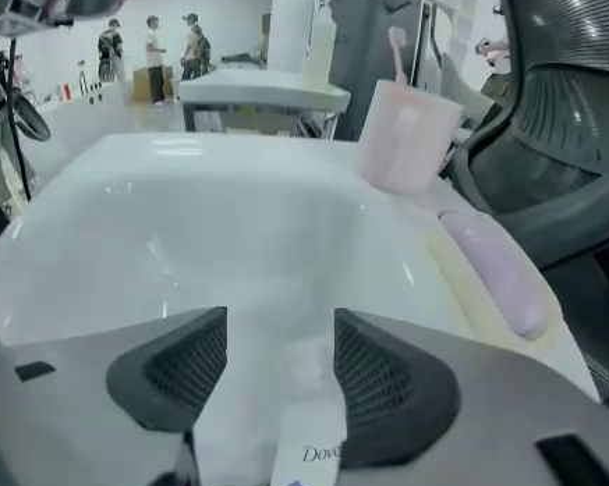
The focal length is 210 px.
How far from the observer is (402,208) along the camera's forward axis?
17.6 centimetres

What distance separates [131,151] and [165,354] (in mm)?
216

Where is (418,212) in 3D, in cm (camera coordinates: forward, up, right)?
(17.1, 2.4, 9.9)

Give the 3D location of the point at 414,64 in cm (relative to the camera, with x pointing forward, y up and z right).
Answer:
(75.0, 83.1, 56.3)

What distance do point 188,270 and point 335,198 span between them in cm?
16.2

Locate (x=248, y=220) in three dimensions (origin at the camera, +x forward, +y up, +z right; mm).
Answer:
(194, 21, -53)

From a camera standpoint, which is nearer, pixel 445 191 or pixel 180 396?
pixel 180 396

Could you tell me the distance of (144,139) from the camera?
0.604 feet

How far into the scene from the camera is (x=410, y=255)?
142mm

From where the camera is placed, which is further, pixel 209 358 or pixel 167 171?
pixel 167 171

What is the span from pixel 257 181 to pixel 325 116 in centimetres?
49.3

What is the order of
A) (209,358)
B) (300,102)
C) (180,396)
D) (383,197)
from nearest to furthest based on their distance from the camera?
(180,396) < (209,358) < (383,197) < (300,102)

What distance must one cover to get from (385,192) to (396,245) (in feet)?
0.215

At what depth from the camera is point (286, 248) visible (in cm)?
21.2

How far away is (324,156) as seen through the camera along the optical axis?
0.220m

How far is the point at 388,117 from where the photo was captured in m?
0.153

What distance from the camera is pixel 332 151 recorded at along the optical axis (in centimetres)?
23.3

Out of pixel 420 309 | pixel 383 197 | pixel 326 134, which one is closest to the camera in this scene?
pixel 420 309

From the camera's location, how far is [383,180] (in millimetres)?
186

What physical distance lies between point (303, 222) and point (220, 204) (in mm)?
79

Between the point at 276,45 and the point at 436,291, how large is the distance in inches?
63.41

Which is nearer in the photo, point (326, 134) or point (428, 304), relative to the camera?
point (428, 304)

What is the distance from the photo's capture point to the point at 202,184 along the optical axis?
167 millimetres
